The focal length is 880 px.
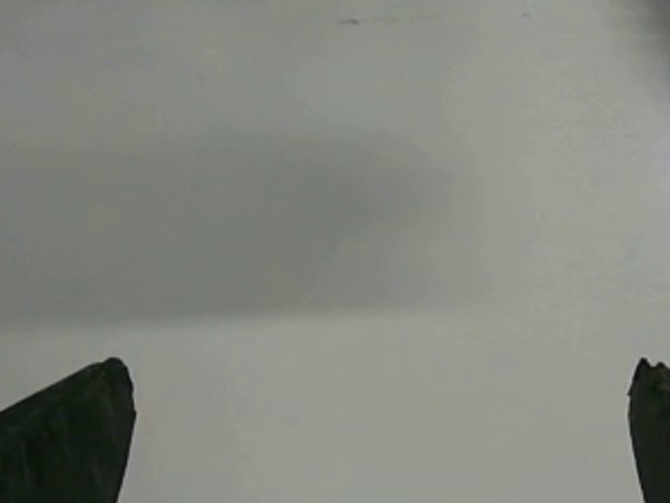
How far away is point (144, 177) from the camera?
0.221 m

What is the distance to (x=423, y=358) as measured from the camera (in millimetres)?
241

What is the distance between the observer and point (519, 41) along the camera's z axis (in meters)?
0.193

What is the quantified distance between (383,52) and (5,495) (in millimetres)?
128

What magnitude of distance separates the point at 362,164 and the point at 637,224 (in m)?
0.070

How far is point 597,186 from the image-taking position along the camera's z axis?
0.209 metres

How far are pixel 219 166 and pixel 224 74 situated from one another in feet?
0.077

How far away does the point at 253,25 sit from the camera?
198 mm

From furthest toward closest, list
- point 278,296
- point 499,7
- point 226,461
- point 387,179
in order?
point 226,461 → point 278,296 → point 387,179 → point 499,7

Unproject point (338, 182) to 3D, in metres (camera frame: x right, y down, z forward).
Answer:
(0.001, -0.017, 0.216)

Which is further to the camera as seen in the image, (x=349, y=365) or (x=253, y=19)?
(x=349, y=365)

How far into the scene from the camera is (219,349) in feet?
0.810

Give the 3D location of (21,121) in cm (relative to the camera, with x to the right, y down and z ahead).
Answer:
(-7.4, -3.1, 21.7)

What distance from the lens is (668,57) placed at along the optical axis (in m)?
0.191

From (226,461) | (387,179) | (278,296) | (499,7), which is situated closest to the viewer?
(499,7)

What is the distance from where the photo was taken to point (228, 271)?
0.233m

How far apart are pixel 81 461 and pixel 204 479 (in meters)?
0.150

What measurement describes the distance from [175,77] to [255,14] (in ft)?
0.081

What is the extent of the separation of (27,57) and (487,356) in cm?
13.7

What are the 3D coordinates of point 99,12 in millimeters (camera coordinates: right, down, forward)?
(-52, -53, 201)

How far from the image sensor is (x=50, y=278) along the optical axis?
23.9cm

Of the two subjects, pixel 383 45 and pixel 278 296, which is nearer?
pixel 383 45

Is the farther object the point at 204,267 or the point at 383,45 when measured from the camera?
the point at 204,267
